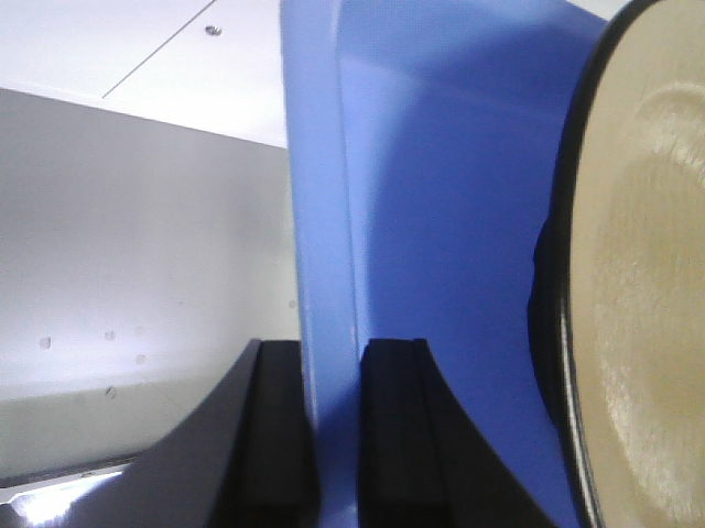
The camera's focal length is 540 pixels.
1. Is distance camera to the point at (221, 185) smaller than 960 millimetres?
No.
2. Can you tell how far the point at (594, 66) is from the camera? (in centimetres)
11.8 centimetres.
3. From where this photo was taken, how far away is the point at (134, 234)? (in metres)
1.115 metres.
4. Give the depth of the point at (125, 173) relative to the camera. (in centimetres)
110.0 centimetres.
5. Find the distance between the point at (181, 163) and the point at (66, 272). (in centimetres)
31.9 centimetres.
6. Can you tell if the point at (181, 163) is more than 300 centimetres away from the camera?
No.
